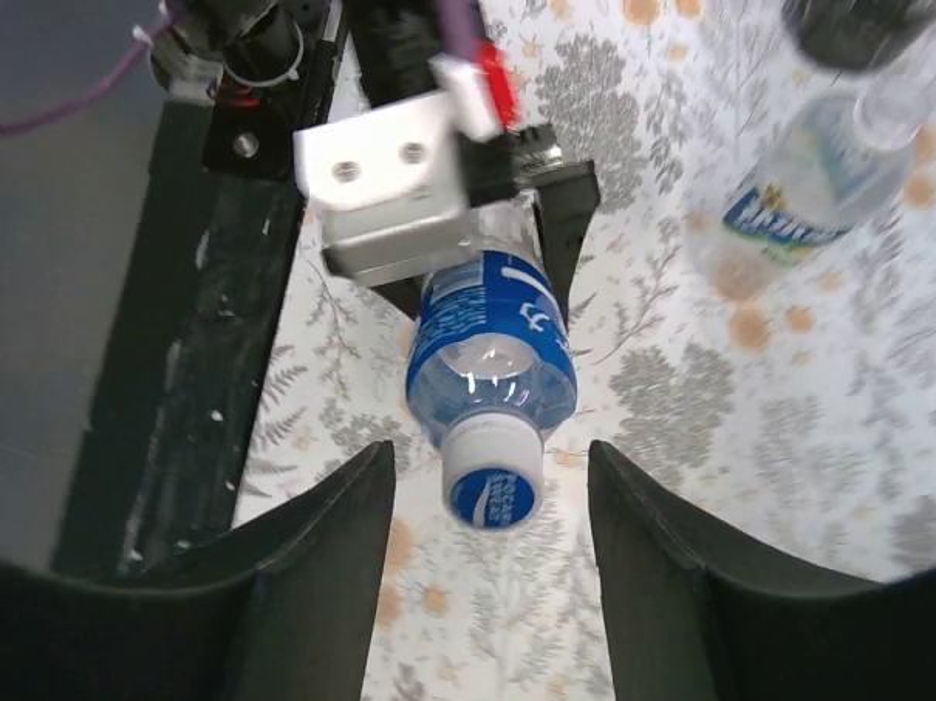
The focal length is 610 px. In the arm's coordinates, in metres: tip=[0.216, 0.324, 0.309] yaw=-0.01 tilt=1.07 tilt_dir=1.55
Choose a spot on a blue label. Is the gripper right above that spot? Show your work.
Blue label: at (489, 499)
Going straight down, the gripper lands at: (489, 463)
Offset right in the image ≈ 0.000 m
Offset up in the image ≈ -0.011 m
Image right, in the arm's axes = (cos(yaw), sin(yaw)) = (cos(-0.01), sin(-0.01)) = (1.000, -0.010)
Image up, in the arm's axes = (-sin(yaw), cos(yaw)) = (0.010, 1.000)
Move = offset right × image right + offset up × image up = 0.000 × (1.000, -0.010) + (-0.011) × (0.010, 1.000) = (0.000, -0.011) m
Goal = tip + move = (0.216, 0.324) + (0.000, -0.011) = (0.216, 0.313) m
Length of the move = √(0.000² + (-0.011)²) = 0.011 m
Lined up (within 0.02 m)? 0.011 < 0.02, so yes
